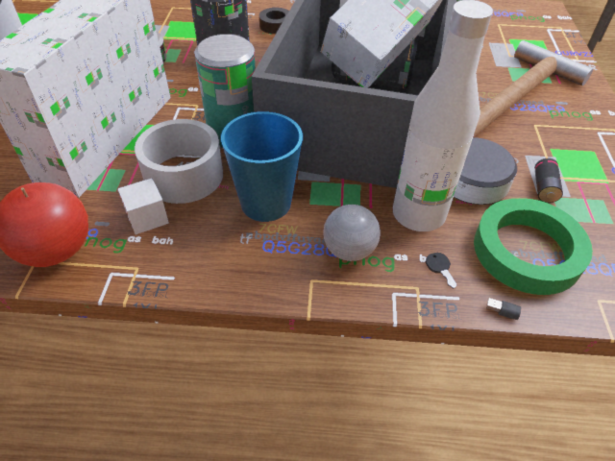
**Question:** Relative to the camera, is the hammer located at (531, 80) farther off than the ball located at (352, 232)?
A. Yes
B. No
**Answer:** A

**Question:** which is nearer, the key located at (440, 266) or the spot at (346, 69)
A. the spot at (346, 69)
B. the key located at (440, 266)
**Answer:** B

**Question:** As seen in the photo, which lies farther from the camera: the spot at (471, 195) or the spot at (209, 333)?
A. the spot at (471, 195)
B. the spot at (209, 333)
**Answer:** B

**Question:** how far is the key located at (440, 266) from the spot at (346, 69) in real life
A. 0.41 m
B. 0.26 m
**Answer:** B

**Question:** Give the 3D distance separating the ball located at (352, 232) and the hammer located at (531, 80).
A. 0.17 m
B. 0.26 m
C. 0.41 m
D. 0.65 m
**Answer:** C

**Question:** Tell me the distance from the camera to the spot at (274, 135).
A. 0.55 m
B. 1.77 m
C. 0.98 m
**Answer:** A

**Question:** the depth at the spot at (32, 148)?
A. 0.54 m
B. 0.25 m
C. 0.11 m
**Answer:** A

